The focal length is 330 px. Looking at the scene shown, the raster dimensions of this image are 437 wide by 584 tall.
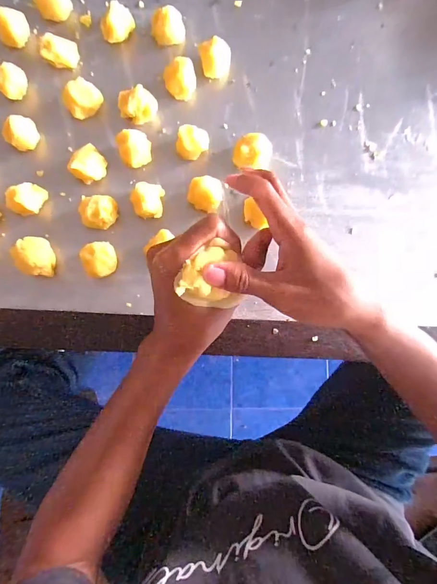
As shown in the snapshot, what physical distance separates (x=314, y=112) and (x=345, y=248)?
0.154 meters

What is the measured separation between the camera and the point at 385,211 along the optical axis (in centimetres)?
35.1

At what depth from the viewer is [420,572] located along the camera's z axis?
0.240m

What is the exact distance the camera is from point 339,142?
35.8cm

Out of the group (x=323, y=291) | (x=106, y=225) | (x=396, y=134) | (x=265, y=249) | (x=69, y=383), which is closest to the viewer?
(x=323, y=291)

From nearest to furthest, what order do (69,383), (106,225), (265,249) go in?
(265,249) → (106,225) → (69,383)

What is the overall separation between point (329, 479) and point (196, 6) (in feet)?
1.816

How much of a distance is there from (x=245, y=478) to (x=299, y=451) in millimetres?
78

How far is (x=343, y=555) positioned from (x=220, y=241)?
9.64 inches

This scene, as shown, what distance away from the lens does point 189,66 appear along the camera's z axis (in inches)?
13.19

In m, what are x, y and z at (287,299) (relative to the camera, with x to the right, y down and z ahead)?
(0.047, 0.005, 0.227)

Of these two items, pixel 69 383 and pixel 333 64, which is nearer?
pixel 333 64

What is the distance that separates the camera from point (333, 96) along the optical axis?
36.3cm

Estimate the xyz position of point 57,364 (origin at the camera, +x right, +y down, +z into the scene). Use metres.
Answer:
(-0.272, 0.122, 0.563)

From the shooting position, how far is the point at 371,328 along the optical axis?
22.2 centimetres

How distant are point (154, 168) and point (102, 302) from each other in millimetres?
147

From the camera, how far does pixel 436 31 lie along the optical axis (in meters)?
0.378

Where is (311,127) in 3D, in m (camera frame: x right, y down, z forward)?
(0.101, -0.178, 0.360)

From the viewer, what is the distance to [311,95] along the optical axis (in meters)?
0.364

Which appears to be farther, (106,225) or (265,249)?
(106,225)

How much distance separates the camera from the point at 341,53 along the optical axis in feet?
1.213

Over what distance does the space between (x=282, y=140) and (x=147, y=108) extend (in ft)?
0.470

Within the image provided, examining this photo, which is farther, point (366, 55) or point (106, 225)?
point (366, 55)
